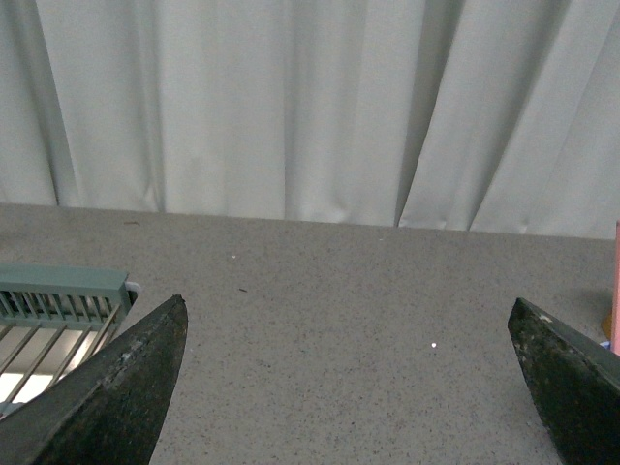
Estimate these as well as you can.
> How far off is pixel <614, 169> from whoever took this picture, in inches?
23.6
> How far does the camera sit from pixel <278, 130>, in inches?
22.3
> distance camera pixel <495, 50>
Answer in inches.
19.9
